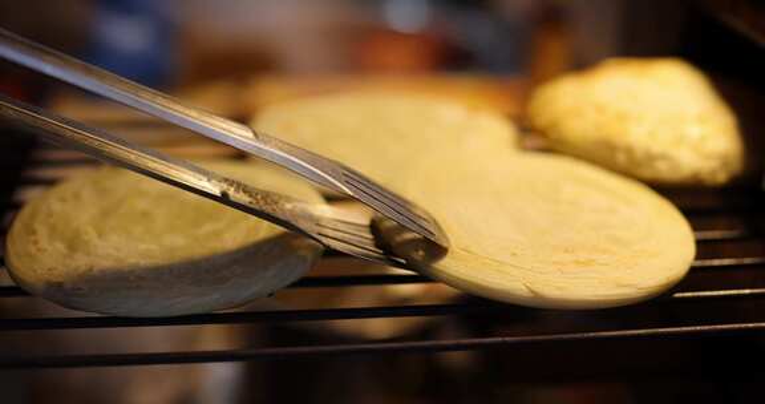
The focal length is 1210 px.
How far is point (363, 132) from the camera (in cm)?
60.1
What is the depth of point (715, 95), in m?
0.581
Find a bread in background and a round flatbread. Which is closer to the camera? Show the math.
Bread in background: pixel (642, 120), depth ≈ 56.4 cm
Round flatbread: pixel (153, 245), depth ≈ 50.1 cm
Depths: 50.1 < 56.4
Answer: round flatbread
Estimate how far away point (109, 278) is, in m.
0.476
